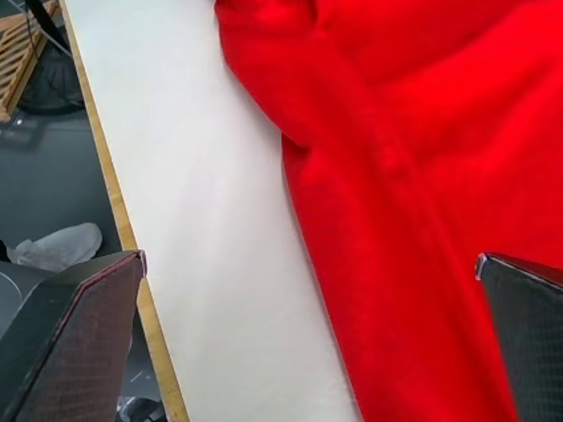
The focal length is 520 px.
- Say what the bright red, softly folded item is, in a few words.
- A piece of cloth
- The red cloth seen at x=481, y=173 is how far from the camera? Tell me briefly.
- It's roughly 21.8 cm from the lens.
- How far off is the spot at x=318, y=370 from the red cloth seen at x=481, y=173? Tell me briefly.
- I get 10.9 cm.
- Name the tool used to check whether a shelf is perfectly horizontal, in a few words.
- A spirit level
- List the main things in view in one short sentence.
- There is a red cloth on a white table with tan edging, two dark gripper fingers, and a whitish bag on the grey floor.
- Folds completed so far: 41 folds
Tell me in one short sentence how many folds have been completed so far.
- 41 folds have been completed so far.
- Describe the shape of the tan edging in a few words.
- Long, straight and narrow
